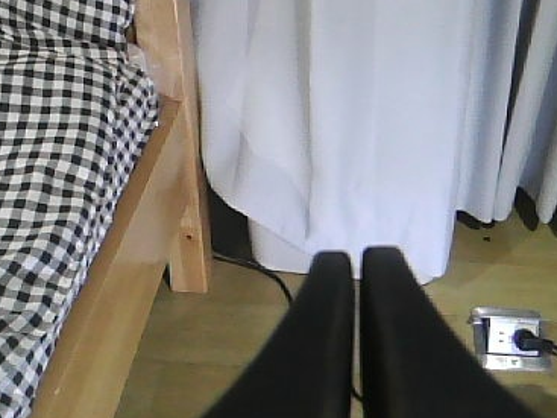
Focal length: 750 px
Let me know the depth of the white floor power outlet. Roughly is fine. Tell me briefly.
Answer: Maybe 1.25 metres.
